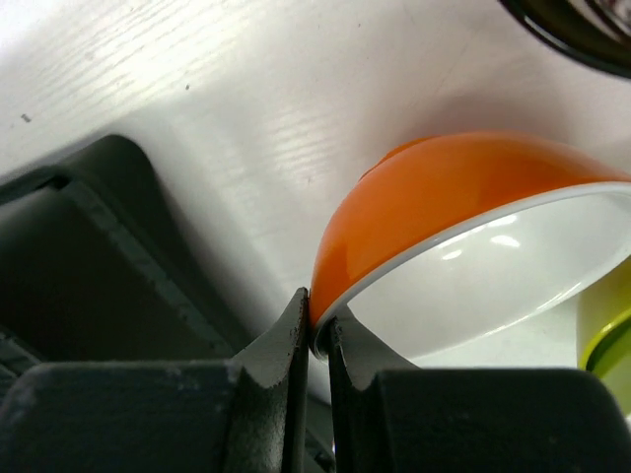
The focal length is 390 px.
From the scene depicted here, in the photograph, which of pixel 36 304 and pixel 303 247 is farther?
pixel 303 247

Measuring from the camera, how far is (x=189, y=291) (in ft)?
0.631

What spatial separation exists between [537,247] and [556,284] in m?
0.018

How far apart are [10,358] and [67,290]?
2.7 centimetres

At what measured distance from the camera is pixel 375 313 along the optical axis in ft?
0.578

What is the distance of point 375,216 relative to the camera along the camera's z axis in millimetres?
106

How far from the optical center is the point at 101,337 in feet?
0.484

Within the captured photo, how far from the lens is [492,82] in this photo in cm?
14.4

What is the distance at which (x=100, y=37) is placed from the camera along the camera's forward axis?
0.509ft

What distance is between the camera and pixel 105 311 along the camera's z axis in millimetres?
152

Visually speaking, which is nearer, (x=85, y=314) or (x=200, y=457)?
(x=200, y=457)

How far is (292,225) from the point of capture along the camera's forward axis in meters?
0.204

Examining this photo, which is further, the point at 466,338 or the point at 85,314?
the point at 466,338

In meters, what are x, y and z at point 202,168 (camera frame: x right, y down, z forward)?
(-0.059, -0.037, 0.189)

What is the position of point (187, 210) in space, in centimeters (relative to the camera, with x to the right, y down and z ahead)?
(-7.3, -1.7, 20.8)

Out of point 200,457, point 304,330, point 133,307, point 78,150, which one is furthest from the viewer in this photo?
point 78,150

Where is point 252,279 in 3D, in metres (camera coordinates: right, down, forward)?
(-0.043, 0.022, 0.237)

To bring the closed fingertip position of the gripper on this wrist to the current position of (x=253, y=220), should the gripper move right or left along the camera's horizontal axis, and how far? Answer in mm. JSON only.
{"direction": "left", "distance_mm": 36}

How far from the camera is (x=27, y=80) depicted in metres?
0.173

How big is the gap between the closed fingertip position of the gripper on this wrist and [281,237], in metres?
0.069

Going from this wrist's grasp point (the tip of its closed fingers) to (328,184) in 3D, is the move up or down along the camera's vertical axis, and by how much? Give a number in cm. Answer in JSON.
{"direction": "up", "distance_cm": 4.5}

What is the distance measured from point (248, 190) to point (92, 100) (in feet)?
0.264

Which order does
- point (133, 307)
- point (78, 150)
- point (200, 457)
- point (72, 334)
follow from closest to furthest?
point (200, 457)
point (72, 334)
point (133, 307)
point (78, 150)

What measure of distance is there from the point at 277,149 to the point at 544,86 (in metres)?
0.110

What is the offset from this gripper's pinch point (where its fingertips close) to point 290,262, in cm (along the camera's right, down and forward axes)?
(-1.8, -0.7, 7.4)

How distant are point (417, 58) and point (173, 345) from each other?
0.163 meters

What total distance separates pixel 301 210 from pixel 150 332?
0.090 meters
